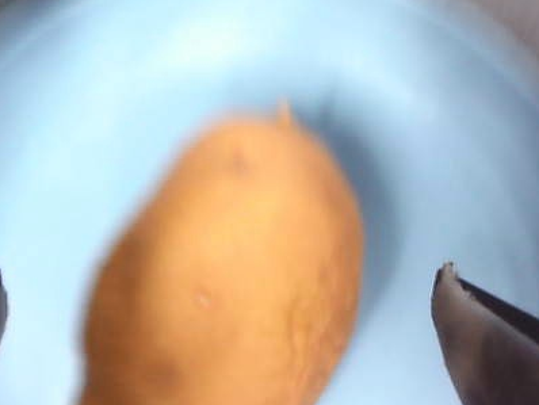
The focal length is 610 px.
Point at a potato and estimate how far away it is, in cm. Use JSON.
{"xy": [225, 306], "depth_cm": 12.4}
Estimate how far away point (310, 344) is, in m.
0.13
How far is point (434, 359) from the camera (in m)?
0.12
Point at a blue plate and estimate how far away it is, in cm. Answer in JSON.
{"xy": [455, 88], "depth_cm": 17.4}
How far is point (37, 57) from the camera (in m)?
0.18
